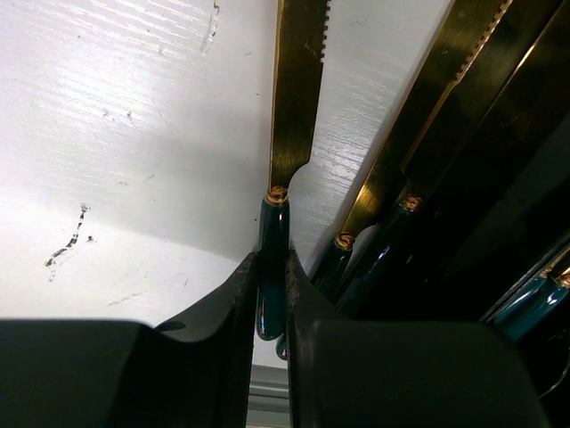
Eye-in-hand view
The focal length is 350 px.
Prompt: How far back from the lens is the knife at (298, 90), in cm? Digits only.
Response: 10.4

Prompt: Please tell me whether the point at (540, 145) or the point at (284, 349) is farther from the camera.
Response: point at (284, 349)

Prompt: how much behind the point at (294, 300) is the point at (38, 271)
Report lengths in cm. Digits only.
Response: 5.5

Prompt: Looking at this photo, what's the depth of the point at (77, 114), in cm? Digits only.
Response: 10.7

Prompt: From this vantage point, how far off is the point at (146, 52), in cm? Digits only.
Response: 9.7

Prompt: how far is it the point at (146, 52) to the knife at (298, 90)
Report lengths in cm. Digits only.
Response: 4.4

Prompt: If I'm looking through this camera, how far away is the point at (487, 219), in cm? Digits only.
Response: 13.0

